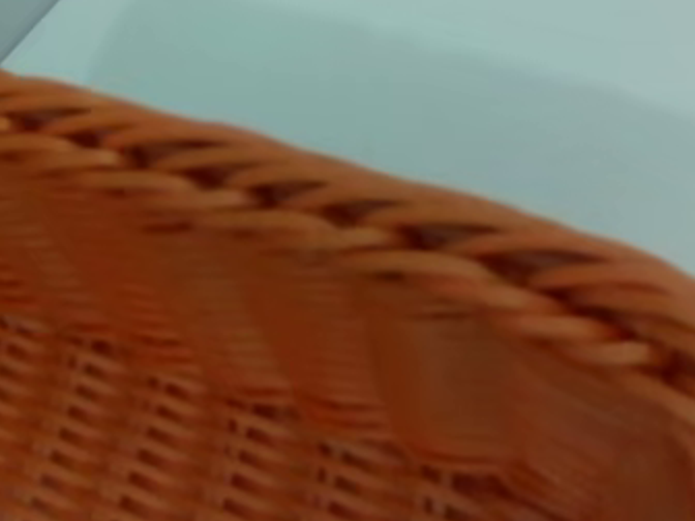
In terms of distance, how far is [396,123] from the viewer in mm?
340

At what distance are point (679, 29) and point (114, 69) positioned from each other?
0.21 meters

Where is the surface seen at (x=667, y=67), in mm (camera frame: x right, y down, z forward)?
(71, -43, 293)

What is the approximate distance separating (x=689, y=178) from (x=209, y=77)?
0.557ft

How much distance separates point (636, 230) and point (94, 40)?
9.18 inches

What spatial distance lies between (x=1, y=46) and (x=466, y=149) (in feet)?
0.75

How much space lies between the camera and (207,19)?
15.97 inches

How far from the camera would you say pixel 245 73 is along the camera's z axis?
0.39m

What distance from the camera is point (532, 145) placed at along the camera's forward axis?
1.016 feet

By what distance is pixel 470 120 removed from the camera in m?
0.32

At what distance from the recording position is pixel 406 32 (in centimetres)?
34.7

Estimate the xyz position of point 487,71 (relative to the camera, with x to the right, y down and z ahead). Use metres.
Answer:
(0.035, -0.048, 0.325)

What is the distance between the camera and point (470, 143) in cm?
32.2

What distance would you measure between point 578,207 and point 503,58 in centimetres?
4.9

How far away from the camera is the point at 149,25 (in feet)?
1.40

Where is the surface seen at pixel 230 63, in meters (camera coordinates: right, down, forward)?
(-0.037, -0.062, 0.392)

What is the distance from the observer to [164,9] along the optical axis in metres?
0.42

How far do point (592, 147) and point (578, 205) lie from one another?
14 mm
